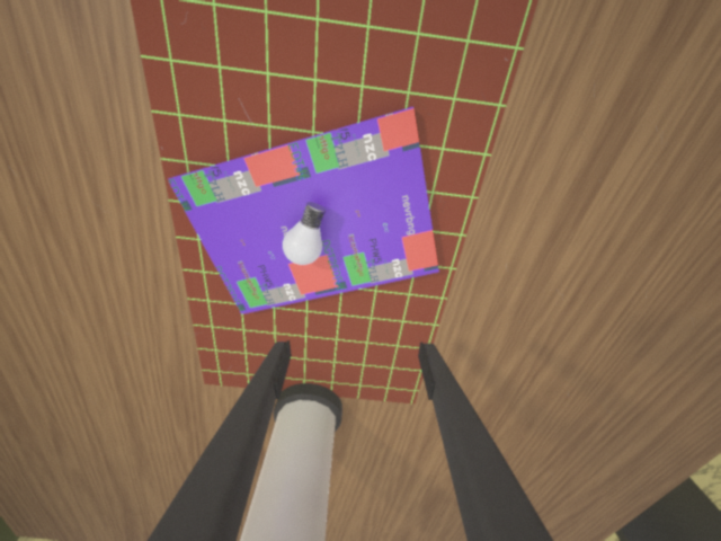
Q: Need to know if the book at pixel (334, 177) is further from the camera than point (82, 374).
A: no
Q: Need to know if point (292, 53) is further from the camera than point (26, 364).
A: no
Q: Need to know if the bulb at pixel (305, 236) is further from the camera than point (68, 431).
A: no
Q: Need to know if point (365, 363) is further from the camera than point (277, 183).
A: yes
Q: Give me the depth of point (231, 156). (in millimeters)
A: 244
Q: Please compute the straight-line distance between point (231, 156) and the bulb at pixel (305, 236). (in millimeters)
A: 96
